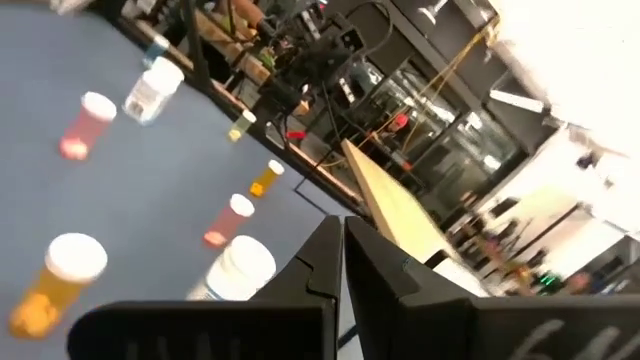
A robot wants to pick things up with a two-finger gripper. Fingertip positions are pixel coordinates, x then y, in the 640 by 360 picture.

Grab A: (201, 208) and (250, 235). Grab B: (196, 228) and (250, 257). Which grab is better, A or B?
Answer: A

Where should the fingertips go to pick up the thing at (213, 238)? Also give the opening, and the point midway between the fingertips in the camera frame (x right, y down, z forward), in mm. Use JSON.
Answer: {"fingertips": [[209, 209], [244, 237]], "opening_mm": 47, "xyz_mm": [-97, 49, 352]}

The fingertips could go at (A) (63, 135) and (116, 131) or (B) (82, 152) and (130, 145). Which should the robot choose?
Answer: A

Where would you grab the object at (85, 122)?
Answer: [[56, 114], [113, 141]]

